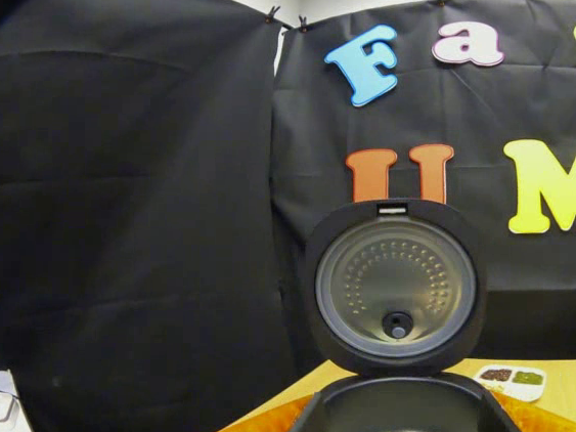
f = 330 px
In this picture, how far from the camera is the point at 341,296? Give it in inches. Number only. 14.5
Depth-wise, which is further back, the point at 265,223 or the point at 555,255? point at 265,223
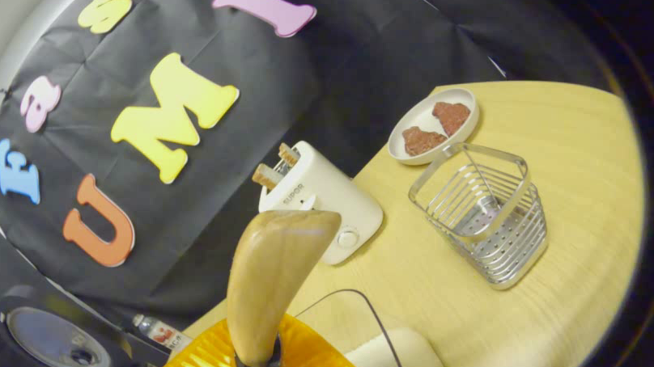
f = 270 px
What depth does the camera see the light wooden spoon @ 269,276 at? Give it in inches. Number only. 3.1
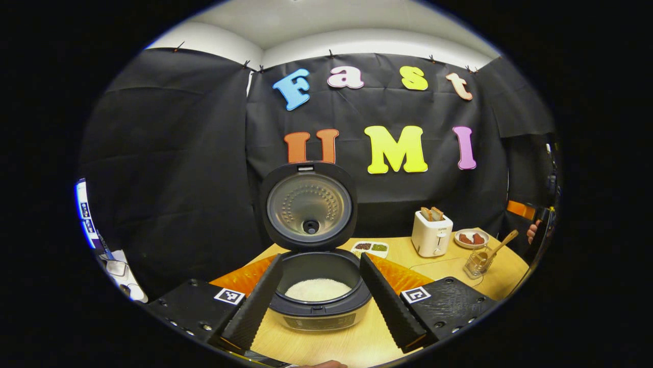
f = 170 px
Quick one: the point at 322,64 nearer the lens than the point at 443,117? no
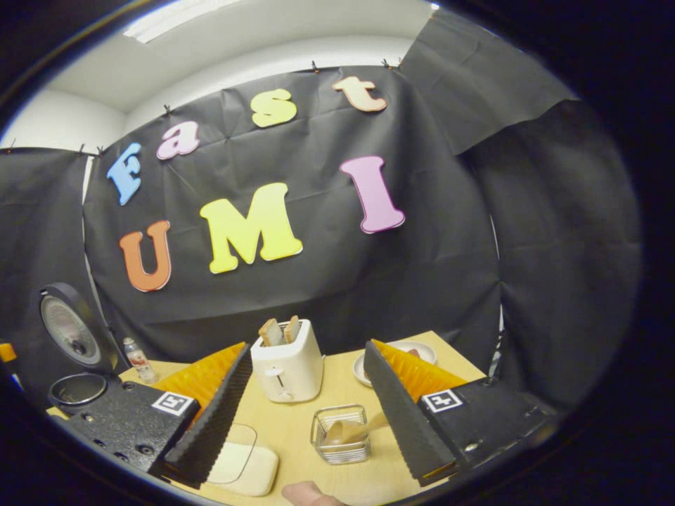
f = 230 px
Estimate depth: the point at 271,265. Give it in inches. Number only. 29.6
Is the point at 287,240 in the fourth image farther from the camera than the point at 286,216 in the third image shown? yes
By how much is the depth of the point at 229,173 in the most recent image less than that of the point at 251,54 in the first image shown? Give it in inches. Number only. 12.5
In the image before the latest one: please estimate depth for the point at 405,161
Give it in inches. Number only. 31.4
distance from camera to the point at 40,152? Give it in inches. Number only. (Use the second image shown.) 19.2
